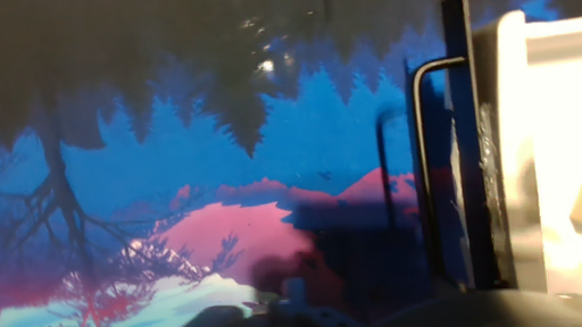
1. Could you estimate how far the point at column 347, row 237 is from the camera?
About 431mm
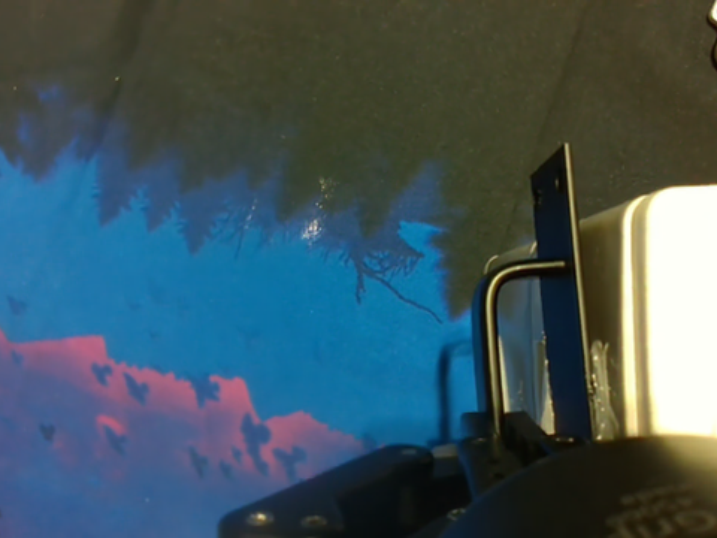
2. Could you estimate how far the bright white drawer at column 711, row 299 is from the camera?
About 173mm
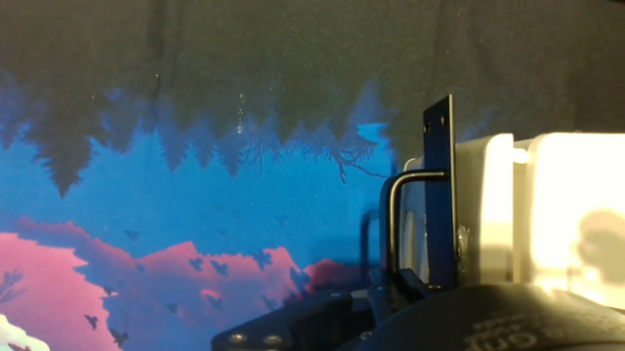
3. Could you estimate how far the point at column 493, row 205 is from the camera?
About 169mm
